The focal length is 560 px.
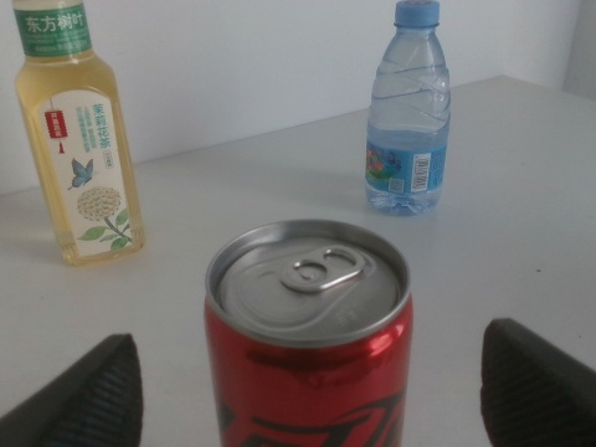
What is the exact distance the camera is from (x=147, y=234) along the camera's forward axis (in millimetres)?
450

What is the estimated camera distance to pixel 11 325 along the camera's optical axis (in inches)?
14.00

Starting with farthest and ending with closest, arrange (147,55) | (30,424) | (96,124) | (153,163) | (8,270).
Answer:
1. (153,163)
2. (147,55)
3. (8,270)
4. (96,124)
5. (30,424)

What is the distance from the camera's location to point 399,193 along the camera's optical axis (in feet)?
1.458

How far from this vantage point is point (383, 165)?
1.448 ft

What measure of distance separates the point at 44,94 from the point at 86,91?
0.024m

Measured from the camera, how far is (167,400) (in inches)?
11.76

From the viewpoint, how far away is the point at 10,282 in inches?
15.62

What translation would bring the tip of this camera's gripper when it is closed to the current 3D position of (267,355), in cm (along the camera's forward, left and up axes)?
(2.2, 1.2, -0.4)

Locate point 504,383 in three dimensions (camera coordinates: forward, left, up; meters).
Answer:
(0.106, -0.039, -0.030)

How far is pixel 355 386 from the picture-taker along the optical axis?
0.497 feet

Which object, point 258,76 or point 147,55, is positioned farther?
point 258,76

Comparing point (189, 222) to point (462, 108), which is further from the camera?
point (462, 108)

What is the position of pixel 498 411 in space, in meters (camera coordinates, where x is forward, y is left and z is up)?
(0.110, -0.039, -0.037)

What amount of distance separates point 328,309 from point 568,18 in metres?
0.808

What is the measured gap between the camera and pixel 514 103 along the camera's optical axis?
71.4 centimetres

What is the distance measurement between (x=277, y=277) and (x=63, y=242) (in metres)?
0.271

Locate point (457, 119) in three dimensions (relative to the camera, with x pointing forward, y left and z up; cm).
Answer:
(66.8, -18.9, 12.3)

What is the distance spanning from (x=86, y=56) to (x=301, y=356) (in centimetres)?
28.7

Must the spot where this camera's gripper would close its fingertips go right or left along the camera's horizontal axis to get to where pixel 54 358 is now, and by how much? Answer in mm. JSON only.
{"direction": "left", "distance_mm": 146}

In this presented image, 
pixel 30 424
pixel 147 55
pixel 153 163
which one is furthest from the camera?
pixel 153 163

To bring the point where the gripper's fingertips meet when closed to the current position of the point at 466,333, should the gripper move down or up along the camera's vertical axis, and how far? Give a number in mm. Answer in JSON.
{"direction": "down", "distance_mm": 37}

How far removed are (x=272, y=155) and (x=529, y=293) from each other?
303 millimetres

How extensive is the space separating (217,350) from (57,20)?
268mm

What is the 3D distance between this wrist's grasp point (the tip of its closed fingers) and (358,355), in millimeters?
34

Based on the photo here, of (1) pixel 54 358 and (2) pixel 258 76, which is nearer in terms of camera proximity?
(1) pixel 54 358

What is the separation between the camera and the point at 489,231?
43.9 cm
